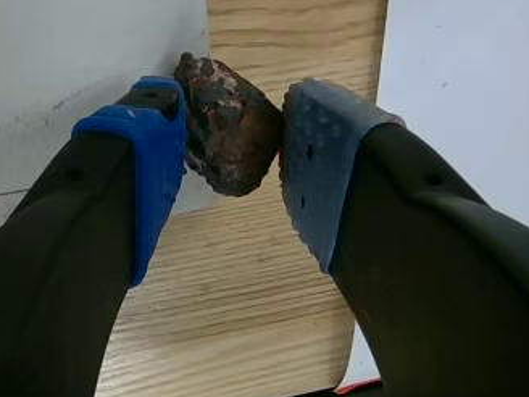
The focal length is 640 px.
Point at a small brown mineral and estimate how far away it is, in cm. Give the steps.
Location: (223, 133)
Opposite edges: (224, 64), (243, 195)
Size in the image = sqrt((243 - 224)**2 + (195 - 64)**2) = 132 px
True size ~ 2.9 cm
Depth = focal length * true size / size in the image = 640 * 2.9 / 132 = 14.1 cm
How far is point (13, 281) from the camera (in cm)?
8.0
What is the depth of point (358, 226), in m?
0.114
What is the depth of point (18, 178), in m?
0.124
